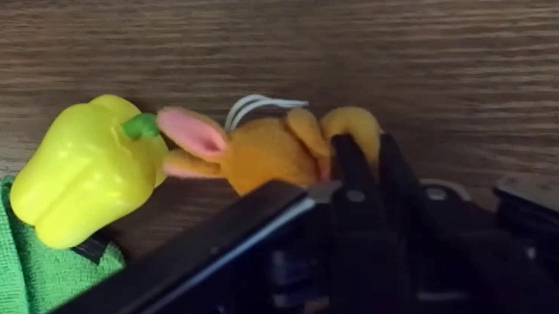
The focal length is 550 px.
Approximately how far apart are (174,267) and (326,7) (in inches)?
5.40

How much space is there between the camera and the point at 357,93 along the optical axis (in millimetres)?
213

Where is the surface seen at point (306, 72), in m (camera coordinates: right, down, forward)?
(0.010, -0.034, 0.216)

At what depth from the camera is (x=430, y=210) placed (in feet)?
0.396

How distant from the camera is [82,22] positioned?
230 millimetres

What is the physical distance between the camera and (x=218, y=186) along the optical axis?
9.29 inches

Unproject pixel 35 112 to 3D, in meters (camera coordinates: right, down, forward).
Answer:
(-0.109, -0.020, 0.245)

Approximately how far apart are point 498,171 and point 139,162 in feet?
0.454

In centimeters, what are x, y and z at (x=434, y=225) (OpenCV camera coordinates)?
(3.2, 1.4, 11.5)

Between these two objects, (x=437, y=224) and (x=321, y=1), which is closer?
(x=437, y=224)

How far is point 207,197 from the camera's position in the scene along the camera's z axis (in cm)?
23.9

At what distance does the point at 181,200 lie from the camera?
0.242 metres

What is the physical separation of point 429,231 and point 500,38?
11.2cm

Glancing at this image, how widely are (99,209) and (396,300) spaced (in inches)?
6.26

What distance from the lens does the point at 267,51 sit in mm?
217

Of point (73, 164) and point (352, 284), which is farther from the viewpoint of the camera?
point (73, 164)

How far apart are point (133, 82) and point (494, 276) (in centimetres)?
17.9

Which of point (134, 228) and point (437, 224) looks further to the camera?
point (134, 228)

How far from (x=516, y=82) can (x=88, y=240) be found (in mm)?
188

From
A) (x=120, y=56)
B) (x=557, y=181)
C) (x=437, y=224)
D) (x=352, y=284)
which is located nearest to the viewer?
(x=352, y=284)

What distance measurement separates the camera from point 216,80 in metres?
0.224

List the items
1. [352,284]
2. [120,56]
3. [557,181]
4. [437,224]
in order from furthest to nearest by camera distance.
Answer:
[120,56] > [557,181] > [437,224] > [352,284]

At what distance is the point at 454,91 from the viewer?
206mm
